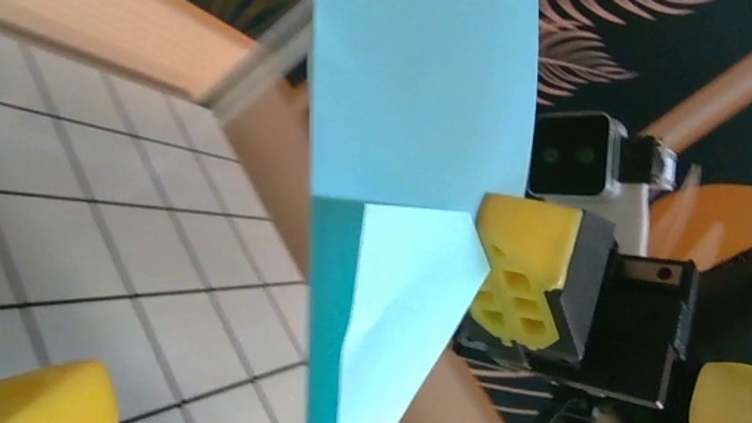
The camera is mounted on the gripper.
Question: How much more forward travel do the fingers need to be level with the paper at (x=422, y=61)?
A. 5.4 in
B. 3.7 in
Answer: A

